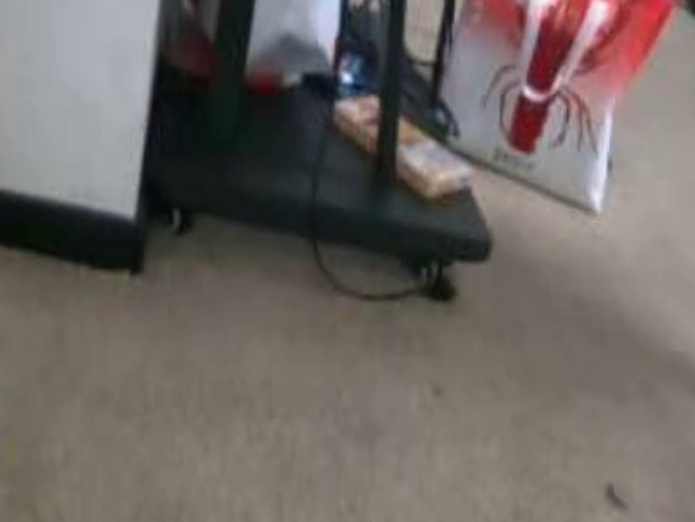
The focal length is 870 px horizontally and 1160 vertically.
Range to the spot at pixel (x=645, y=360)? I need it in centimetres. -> 108.2cm
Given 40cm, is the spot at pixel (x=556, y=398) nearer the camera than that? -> No
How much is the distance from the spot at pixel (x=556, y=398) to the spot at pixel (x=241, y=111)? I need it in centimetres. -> 42.1cm
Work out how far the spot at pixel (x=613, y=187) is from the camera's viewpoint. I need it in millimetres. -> 1490mm
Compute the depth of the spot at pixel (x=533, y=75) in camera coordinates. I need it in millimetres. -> 1301mm
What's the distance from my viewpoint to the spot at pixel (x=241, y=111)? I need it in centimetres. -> 98.3cm
